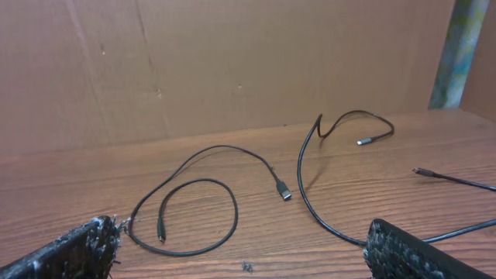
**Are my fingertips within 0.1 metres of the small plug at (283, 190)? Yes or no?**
no

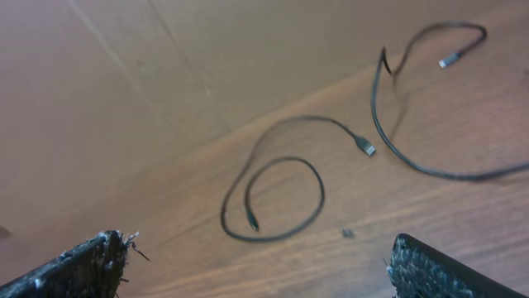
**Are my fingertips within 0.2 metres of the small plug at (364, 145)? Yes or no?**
no

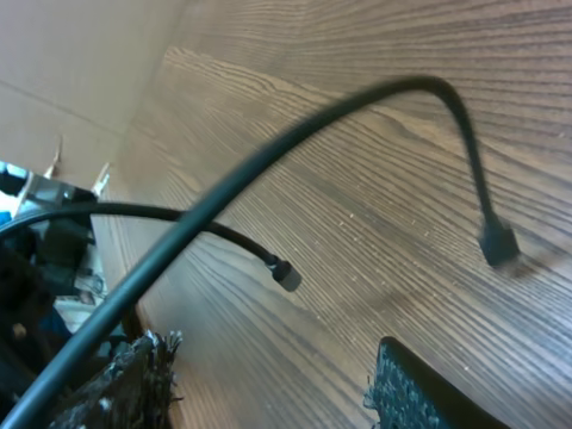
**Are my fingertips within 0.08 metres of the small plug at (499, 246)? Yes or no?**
no

